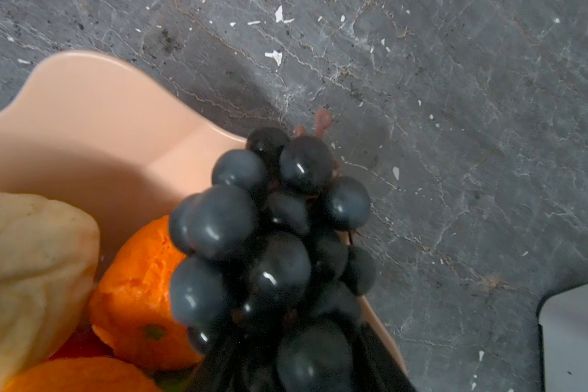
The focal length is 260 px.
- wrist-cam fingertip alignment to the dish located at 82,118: left: 8.6 centimetres, up: 6.1 centimetres
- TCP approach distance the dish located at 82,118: 4.5 centimetres
